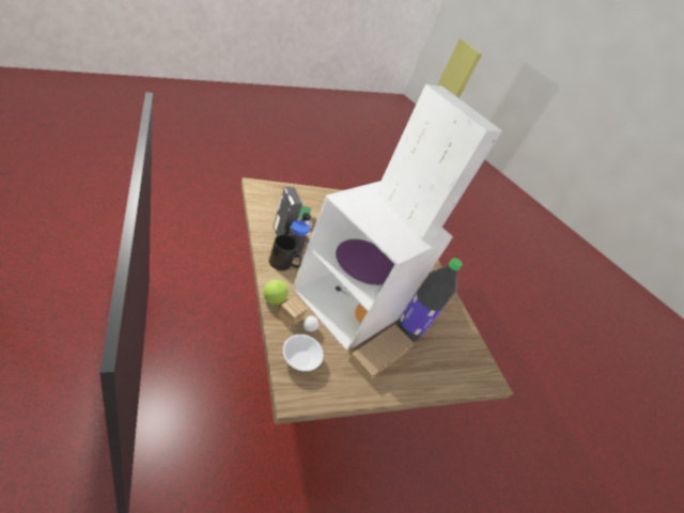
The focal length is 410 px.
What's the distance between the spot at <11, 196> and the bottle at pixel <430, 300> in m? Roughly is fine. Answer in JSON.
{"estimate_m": 2.1}
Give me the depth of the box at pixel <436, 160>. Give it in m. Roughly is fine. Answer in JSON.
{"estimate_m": 0.9}
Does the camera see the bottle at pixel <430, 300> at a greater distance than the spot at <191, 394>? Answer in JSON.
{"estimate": false}
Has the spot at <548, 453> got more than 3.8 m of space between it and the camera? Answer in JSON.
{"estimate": false}
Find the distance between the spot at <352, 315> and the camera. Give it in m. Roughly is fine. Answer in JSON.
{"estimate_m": 1.2}
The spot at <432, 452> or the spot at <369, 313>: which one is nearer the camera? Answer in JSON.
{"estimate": "spot at <369, 313>"}
